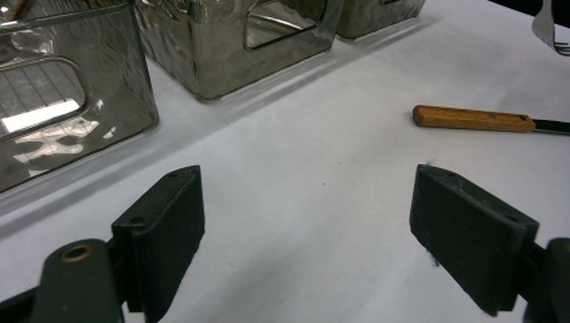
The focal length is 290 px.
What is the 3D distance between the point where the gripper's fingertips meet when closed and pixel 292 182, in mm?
60

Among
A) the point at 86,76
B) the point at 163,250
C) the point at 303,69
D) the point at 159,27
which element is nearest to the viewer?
the point at 163,250

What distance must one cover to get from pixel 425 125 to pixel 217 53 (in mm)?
159

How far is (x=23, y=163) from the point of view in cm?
14.0

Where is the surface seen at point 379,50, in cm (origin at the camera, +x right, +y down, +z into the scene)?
(9.7, -11.4, 29.7)

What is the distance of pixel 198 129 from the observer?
19.2 cm

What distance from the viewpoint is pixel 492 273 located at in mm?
67

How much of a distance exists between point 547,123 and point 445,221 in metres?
0.232

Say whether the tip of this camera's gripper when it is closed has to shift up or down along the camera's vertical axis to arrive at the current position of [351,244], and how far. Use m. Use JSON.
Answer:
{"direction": "down", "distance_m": 0.035}

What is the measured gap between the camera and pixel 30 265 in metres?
0.125

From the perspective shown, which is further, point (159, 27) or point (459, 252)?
point (159, 27)

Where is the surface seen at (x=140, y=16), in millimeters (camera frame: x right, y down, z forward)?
(-103, -104, 207)

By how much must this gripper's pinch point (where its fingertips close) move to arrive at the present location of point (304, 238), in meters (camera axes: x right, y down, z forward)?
(0.000, 0.032, 0.036)

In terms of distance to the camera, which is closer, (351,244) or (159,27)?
(351,244)

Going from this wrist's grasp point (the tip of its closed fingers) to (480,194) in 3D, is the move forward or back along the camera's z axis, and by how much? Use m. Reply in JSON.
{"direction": "back", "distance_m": 0.039}

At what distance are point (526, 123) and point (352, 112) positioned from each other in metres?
0.137

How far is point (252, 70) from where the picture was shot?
0.711 ft

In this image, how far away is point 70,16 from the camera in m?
0.118

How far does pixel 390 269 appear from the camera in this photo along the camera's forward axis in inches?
5.68

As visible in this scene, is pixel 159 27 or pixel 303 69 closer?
pixel 159 27

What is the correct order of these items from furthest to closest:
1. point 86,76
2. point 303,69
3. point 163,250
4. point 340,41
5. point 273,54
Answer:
point 340,41 → point 303,69 → point 273,54 → point 86,76 → point 163,250

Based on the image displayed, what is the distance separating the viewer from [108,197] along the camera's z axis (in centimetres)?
15.1

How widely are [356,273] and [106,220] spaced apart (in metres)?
0.125

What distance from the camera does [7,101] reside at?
0.177 m

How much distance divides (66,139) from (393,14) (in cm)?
32.5

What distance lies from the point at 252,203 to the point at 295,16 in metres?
0.225

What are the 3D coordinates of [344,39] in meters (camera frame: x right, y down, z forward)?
(0.062, -0.126, 0.301)
